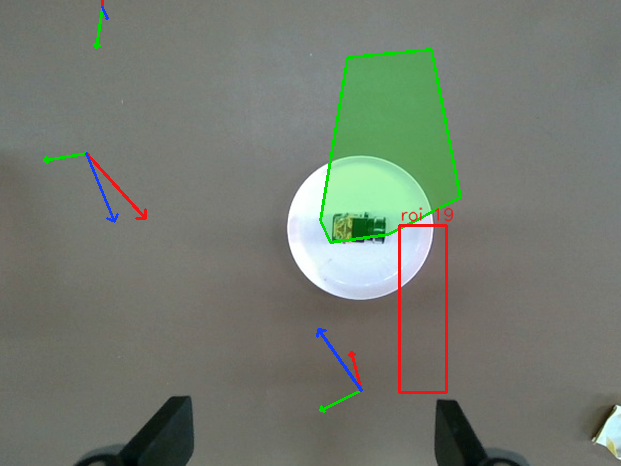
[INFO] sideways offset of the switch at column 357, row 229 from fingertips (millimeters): 29 right
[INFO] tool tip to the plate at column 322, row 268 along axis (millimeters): 395
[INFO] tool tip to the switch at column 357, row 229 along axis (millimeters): 359
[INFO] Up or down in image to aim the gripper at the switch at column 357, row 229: up
